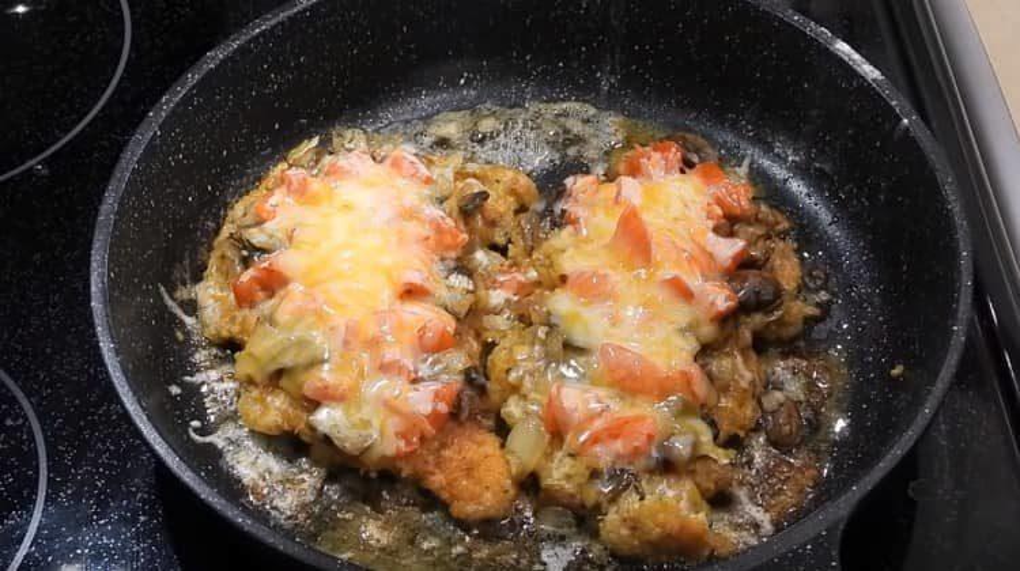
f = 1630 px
width of the chopped onion located at 525,446 in scene: 12 mm
gripper opening for the melted cheese located at 363,298: 57 mm
the melted cheese located at 363,298 z-depth: 514 mm
spatial distance the chopped onion located at 525,446 to the melted cheese located at 363,298: 69 mm
